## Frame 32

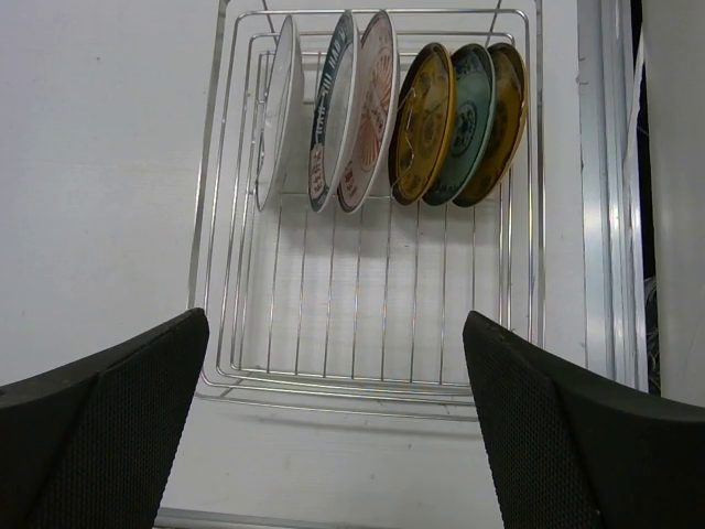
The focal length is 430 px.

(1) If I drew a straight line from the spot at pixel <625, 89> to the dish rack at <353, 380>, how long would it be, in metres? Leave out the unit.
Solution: 0.480
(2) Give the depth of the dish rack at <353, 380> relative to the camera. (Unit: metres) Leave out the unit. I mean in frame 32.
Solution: 0.466
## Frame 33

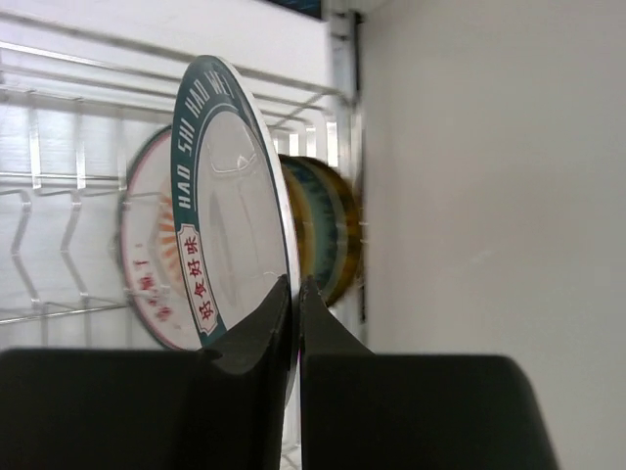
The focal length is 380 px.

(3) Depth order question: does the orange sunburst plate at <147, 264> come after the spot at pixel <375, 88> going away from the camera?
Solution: No
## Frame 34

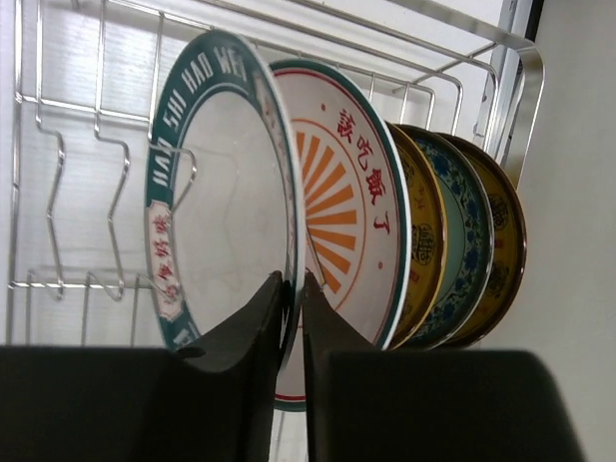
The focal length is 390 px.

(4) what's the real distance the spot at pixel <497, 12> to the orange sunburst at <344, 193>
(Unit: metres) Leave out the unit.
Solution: 0.286
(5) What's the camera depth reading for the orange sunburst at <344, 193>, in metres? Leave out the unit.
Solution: 0.183
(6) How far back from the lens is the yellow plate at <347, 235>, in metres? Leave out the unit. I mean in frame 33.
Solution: 0.330
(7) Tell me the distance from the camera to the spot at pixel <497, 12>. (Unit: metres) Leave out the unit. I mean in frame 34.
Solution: 0.348
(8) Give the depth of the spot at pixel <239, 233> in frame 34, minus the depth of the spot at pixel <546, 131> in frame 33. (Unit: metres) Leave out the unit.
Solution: -0.176
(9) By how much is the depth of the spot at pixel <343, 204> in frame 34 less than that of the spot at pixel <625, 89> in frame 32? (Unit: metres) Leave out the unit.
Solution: 0.339
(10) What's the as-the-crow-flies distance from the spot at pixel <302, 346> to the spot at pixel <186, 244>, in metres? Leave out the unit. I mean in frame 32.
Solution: 0.183
